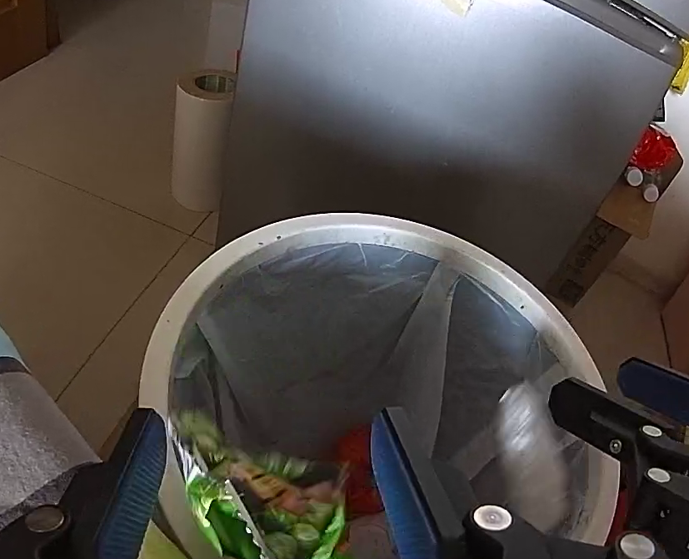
Nearer to camera: the surface at (505, 445), or the surface at (312, 140)?
the surface at (505, 445)

From the camera's point of view, which is nearer: the surface at (134, 558) or the surface at (471, 52)?
the surface at (134, 558)

how far between the surface at (270, 102) and the surface at (312, 140)
Say it as you would aloud.
seven centimetres

What's the range from the camera to the surface at (270, 102)? Say it as you would aloud.
sixty-one centimetres

What's the distance from my viewpoint to the surface at (466, 521)? Say it as you would aloud.
eight centimetres

